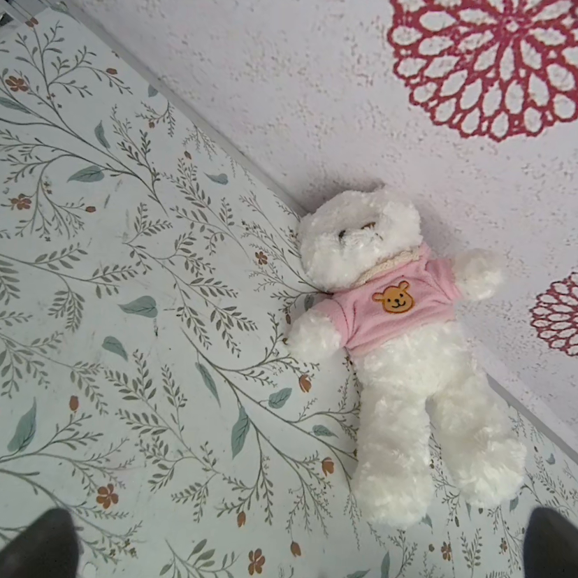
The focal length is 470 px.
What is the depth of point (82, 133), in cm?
41.2
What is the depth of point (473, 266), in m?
0.44
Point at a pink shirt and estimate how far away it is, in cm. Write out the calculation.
Location: (393, 319)
Edge pixels: (341, 335), (452, 273)
Apparent size = √((452 − 341)² + (335 − 273)²) = 127 px
Physical size ≈ 12.5 cm
Distance = focal length × physical size / apparent size = 470 × 12.5 / 127 = 46.3 cm
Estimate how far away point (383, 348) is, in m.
0.45
